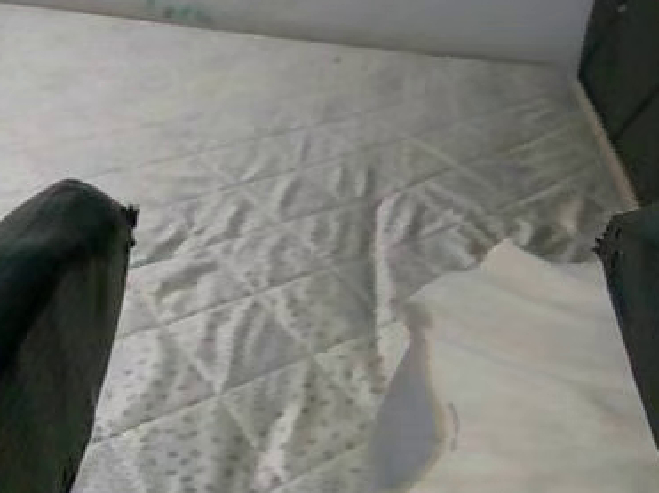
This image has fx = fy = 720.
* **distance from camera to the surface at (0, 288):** 6.8 centimeters
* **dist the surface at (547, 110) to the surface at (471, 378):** 76.5 centimeters
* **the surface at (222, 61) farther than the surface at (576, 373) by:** 77.1 centimeters
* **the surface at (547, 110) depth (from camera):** 112.4 centimeters
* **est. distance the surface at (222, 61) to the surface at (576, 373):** 92.4 centimeters
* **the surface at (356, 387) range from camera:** 64.2 centimeters
